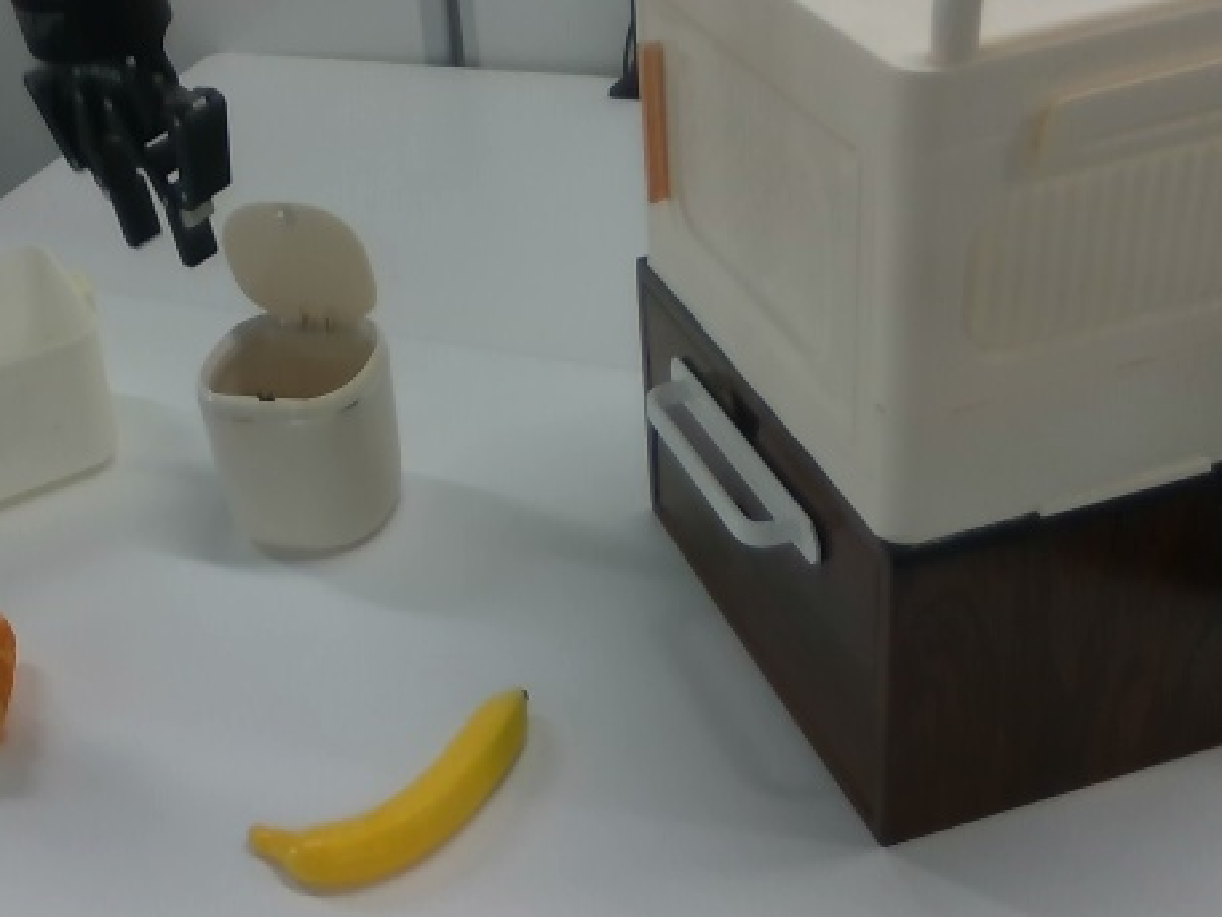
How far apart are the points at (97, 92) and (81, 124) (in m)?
0.025
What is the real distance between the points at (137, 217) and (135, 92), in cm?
10.4
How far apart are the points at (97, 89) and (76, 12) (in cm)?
6.2
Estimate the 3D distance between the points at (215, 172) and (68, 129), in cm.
10.1
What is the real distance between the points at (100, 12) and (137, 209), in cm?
14.4
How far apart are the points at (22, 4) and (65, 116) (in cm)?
10.1
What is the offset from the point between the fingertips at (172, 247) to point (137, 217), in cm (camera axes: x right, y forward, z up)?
-2.0, 0.6, 1.7
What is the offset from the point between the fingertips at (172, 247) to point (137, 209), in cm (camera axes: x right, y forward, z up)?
-2.0, 0.5, 2.1
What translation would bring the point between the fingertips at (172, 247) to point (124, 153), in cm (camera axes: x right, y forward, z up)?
-2.6, -0.6, 5.1
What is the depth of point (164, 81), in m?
0.812
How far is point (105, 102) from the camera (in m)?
0.822
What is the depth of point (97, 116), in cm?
85.1
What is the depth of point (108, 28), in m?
0.788
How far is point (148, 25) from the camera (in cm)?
80.0
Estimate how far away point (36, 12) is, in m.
0.787
